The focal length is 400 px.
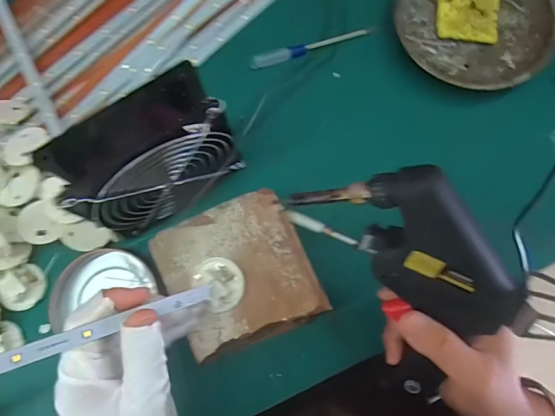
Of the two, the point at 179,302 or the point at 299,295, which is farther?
the point at 299,295

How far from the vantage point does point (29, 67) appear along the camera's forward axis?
0.359 metres

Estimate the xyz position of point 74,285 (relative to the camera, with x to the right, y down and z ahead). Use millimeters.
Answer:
(-172, 65, 343)

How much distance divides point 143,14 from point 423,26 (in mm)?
269

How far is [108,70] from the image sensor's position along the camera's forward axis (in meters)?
0.375

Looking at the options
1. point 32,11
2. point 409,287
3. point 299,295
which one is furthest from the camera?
point 32,11

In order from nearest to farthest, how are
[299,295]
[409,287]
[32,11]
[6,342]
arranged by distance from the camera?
1. [409,287]
2. [299,295]
3. [6,342]
4. [32,11]

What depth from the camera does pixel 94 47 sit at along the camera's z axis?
15.06 inches

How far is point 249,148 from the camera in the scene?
390 millimetres

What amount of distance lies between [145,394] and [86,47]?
0.318 metres

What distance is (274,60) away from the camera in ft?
1.254

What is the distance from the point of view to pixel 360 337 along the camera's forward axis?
0.332m

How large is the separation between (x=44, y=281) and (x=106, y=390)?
0.567 ft

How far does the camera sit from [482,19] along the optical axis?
1.271 feet

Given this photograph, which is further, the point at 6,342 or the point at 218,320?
the point at 6,342

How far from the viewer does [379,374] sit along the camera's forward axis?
0.331 meters

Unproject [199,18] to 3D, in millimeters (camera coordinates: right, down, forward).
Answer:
(-74, -180, 384)

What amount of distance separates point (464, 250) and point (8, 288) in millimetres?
348

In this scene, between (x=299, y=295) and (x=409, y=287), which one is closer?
(x=409, y=287)

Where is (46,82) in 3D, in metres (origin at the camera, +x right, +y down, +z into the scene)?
(-0.209, -0.113, 0.366)

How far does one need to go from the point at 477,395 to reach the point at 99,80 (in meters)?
0.388

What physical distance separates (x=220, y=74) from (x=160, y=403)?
281 millimetres

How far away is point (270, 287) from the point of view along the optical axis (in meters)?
0.298
